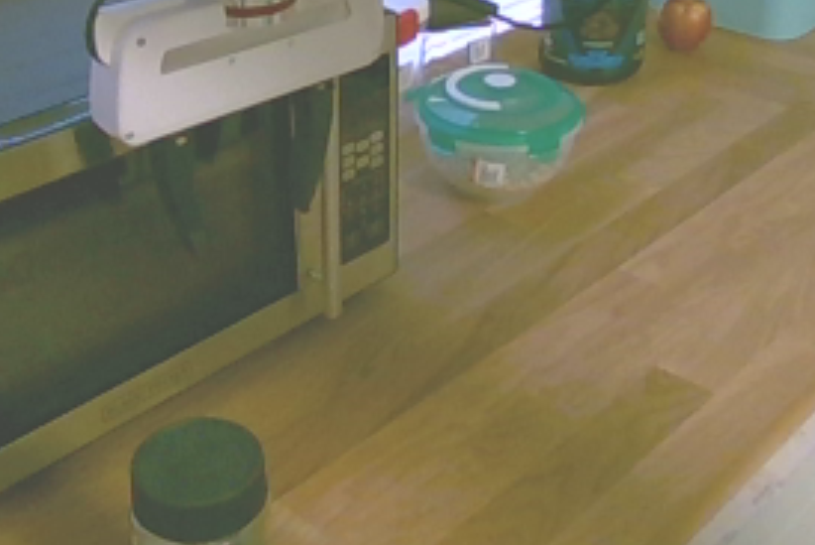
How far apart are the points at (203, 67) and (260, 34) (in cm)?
4.3
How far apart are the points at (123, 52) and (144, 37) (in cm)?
1.4
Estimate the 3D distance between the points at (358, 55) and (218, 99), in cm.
10.9
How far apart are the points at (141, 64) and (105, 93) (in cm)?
2.8
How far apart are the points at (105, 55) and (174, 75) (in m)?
0.041
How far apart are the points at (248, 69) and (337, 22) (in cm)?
7.0
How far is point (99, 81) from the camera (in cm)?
66.9
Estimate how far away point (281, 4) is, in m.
0.695
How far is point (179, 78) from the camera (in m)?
0.682
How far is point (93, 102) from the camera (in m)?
0.680
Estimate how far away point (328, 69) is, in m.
0.757
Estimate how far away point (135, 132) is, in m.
0.675
